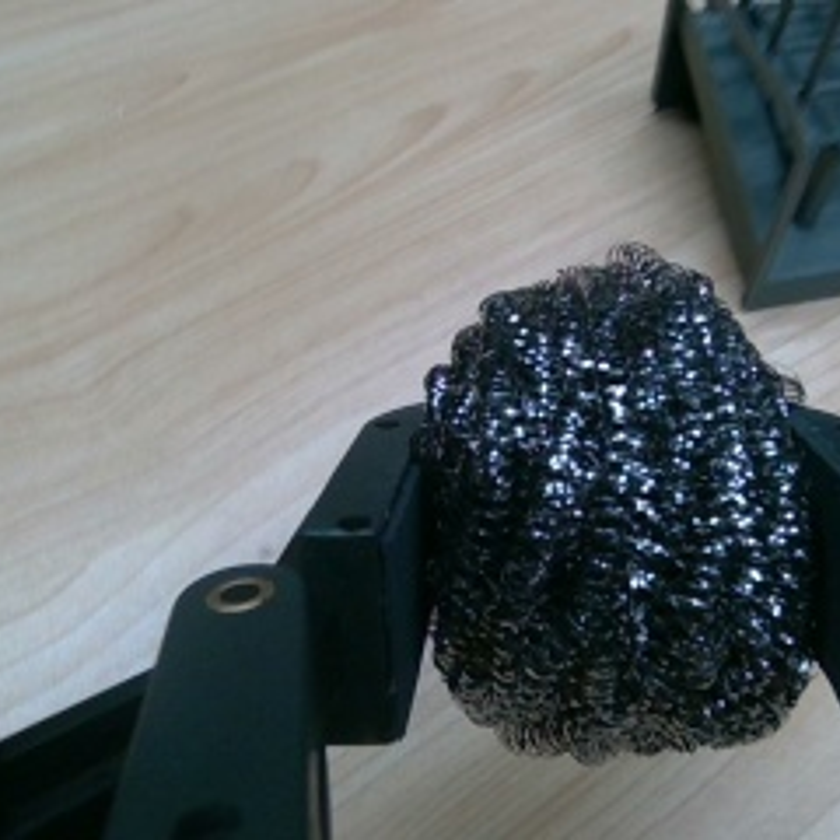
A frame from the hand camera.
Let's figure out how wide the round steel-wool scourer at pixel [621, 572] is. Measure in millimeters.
I'd say 41 millimeters.
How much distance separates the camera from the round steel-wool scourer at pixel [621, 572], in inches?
It's about 3.1 inches away.
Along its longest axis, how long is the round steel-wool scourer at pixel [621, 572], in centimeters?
That's around 5.9 centimeters.
